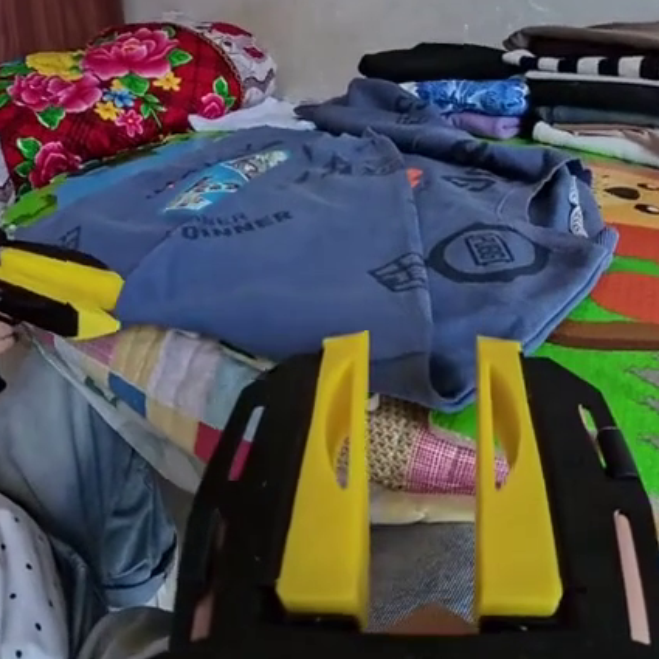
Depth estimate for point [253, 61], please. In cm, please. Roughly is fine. Around 113 cm
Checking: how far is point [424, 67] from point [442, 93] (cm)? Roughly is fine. Around 9 cm
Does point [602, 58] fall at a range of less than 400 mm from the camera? No
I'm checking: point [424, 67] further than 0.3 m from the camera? Yes
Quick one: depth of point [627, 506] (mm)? Around 61 mm
